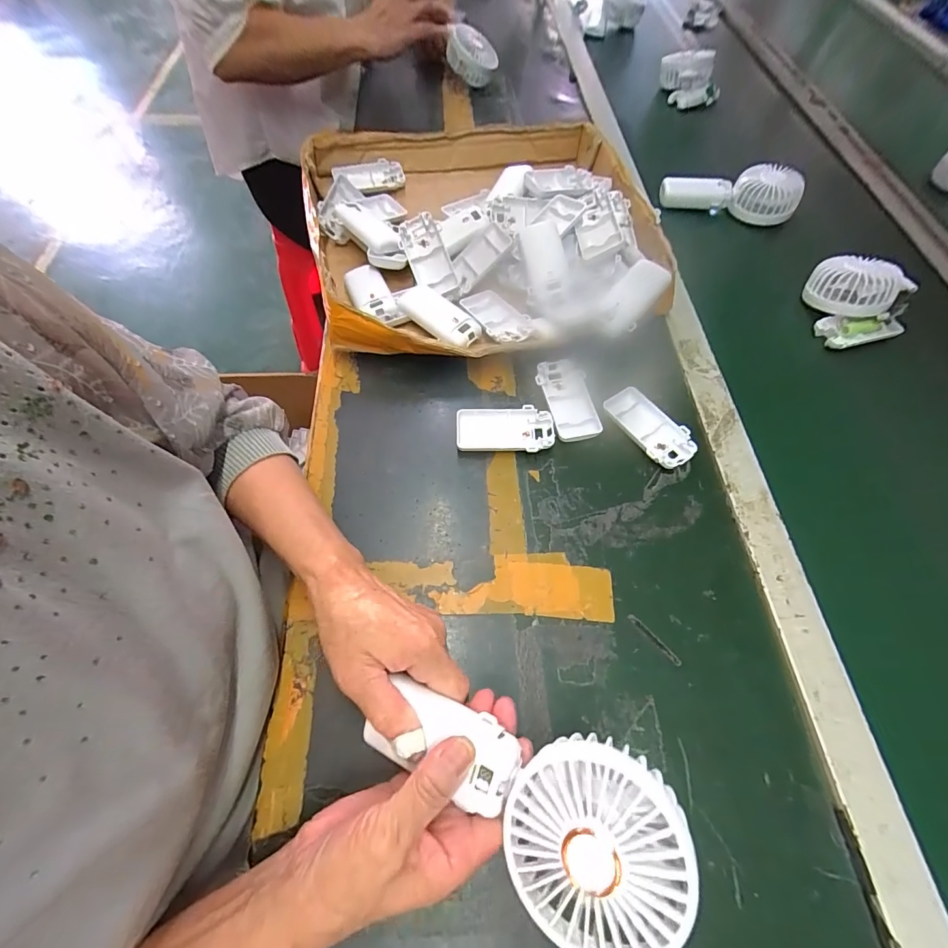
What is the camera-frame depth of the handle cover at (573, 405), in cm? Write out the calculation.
Edges: (554, 361), (586, 439)
True span across the line of sight ~ 8.7 cm
Apparent span = sqrt((586 - 554)**2 + (439 - 361)**2) = 84 px
Focal length ~ 440 px
Distance from the camera = focal length * true span / apparent span = 440 * 8.7 / 84 = 45.6 cm
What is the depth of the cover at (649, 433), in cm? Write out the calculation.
Edges: (618, 393), (687, 462)
True span across the line of sight ~ 9.9 cm
Apparent span = sqrt((687 - 618)**2 + (462 - 393)**2) = 98 px
Distance from the camera = focal length * true span / apparent span = 440 * 9.9 / 98 = 44.4 cm
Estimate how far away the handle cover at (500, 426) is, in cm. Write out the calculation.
Edges: (456, 429), (554, 429)
True span across the line of sight ~ 9.7 cm
Apparent span = 554 - 456 = 98 px
Distance from the camera = focal length * true span / apparent span = 440 * 9.7 / 98 = 43.6 cm
